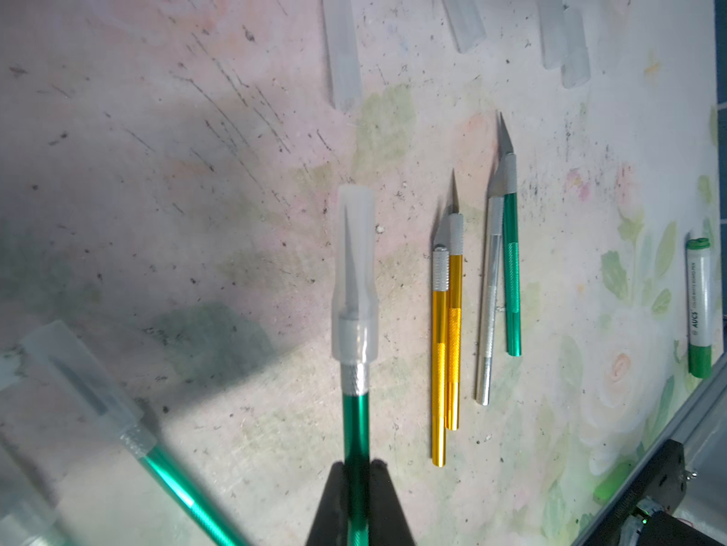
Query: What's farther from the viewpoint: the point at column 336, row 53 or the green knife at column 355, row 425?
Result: The point at column 336, row 53 is the more distant one.
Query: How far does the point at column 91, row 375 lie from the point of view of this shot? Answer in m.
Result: Estimated at 0.099 metres.
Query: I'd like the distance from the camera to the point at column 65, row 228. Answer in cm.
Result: 9.6 centimetres or so.
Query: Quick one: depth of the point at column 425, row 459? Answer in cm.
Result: The depth is 16.9 centimetres.
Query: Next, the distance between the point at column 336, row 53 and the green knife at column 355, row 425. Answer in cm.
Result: Straight line: 13.4 centimetres.
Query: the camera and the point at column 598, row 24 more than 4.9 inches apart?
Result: Yes
